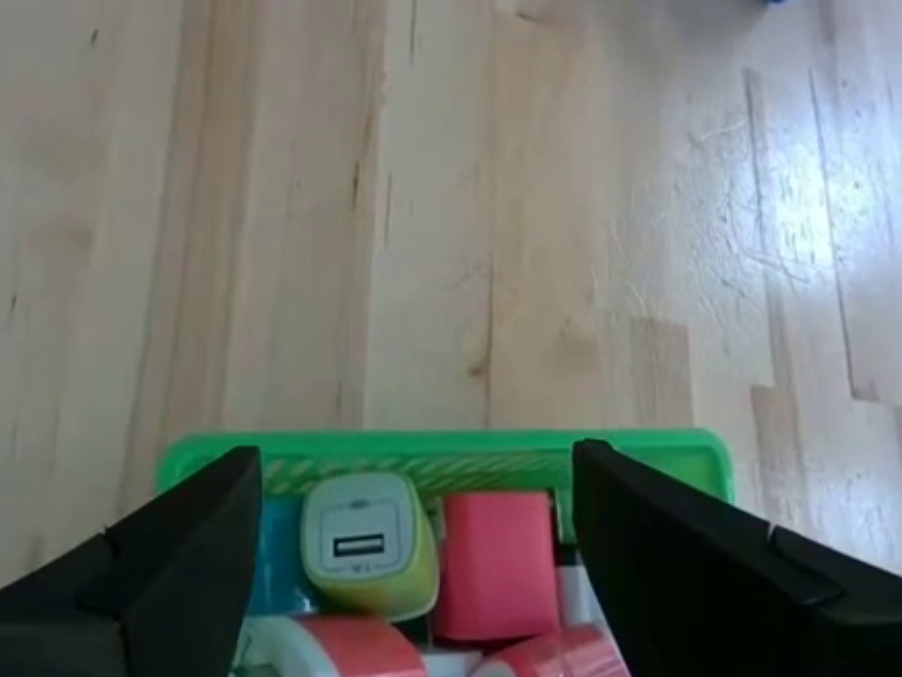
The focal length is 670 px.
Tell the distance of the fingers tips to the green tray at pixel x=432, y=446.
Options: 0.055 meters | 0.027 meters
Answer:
0.055 meters
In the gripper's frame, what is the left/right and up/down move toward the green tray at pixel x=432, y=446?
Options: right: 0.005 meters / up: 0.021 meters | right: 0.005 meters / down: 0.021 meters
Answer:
right: 0.005 meters / down: 0.021 meters
